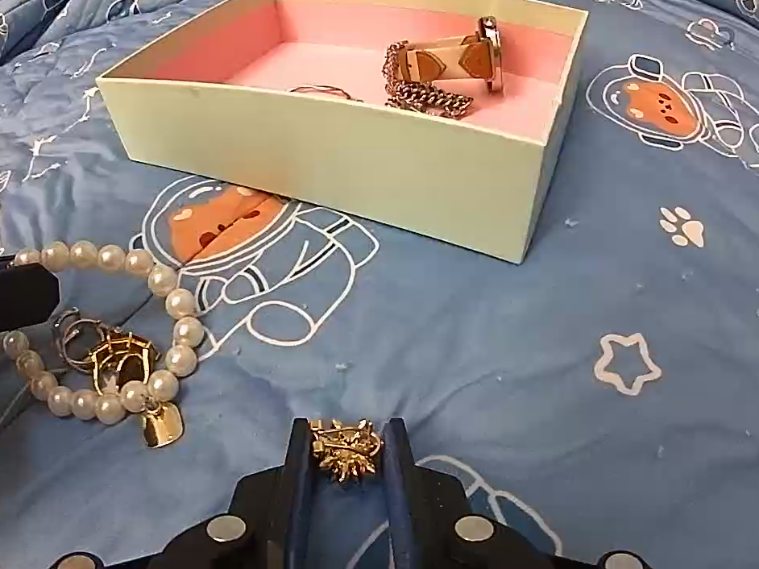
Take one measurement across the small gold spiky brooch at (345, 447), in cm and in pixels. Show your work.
Actual span: about 1.4 cm
Endpoints: (345, 425), (345, 482)
Span in the image = 482 - 425 = 57 px
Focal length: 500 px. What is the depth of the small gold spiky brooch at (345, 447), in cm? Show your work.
Distance from the camera = focal length * actual span / span in the image = 500 * 1.4 / 57 = 12.3 cm
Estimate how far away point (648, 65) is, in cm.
21.9
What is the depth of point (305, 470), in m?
0.099
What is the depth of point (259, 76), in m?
0.267
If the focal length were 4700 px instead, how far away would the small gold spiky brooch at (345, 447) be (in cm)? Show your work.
Distance from the camera = focal length * actual span / span in the image = 4700 * 1.4 / 57 = 115.4 cm
